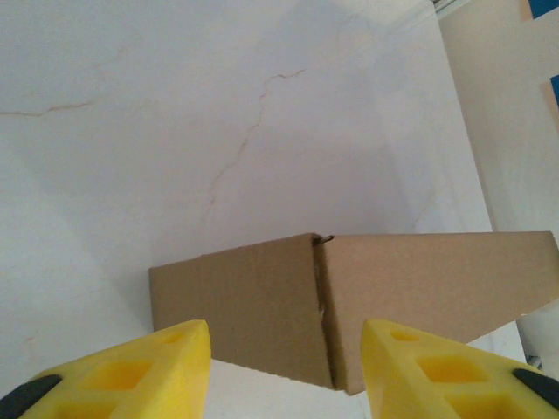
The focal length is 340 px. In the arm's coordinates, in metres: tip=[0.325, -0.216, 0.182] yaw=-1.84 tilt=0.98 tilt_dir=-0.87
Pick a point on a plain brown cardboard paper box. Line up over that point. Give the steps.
Plain brown cardboard paper box: pixel (286, 303)
Going straight down, the gripper lands at: (120, 327)
Error right in the picture ≈ 0.026 m
Error up in the picture ≈ 0.010 m
Picture right, in the arm's axes = (cos(yaw), sin(yaw)) = (cos(-1.84), sin(-1.84)) = (-0.266, -0.964)
Picture up, in the arm's axes = (-sin(yaw), cos(yaw)) = (0.964, -0.266)
Move = error right * picture right + error up * picture up = 0.026 * (-0.266, -0.964) + 0.010 * (0.964, -0.266) = (0.003, -0.028) m
Target = tip + move = (0.325, -0.216) + (0.003, -0.028) = (0.328, -0.244) m
Length of the move = sqrt(0.003^2 + (-0.028)^2) = 0.028 m
Lined up to begin with (within 0.02 m)? 0.028 >= 0.02, so no
